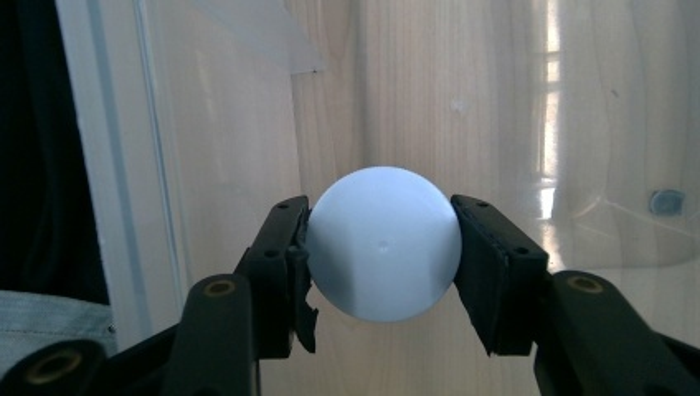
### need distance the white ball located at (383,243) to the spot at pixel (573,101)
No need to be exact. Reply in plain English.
Straight line: 0.11 m.

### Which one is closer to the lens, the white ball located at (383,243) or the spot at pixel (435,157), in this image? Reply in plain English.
the white ball located at (383,243)

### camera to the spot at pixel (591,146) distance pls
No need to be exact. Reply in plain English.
The spot at pixel (591,146) sits about 0.14 m away.

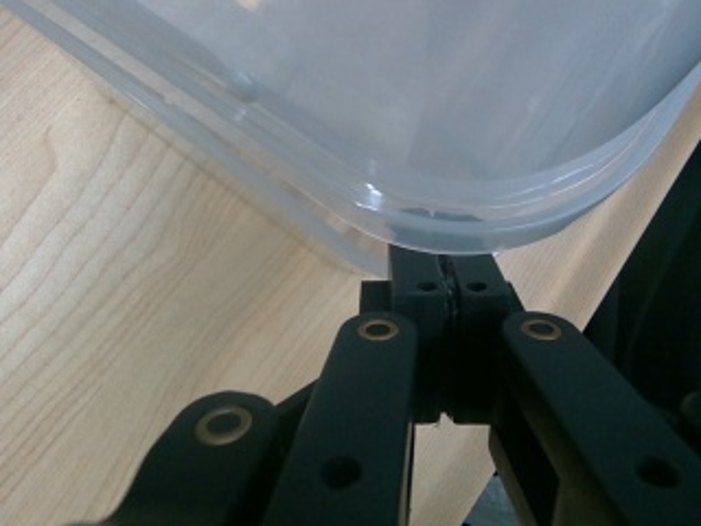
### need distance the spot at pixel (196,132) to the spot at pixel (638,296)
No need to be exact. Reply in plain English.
Straight line: 0.25 m.

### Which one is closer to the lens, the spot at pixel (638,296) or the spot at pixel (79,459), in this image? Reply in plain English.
the spot at pixel (79,459)

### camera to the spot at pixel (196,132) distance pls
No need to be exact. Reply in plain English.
The spot at pixel (196,132) sits about 0.22 m away.

